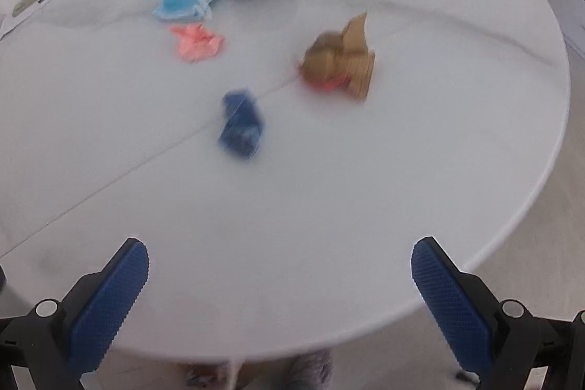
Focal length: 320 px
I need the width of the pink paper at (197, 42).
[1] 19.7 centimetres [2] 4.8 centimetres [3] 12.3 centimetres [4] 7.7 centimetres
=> 2
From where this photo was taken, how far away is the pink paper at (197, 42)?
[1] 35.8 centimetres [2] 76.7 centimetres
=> 1
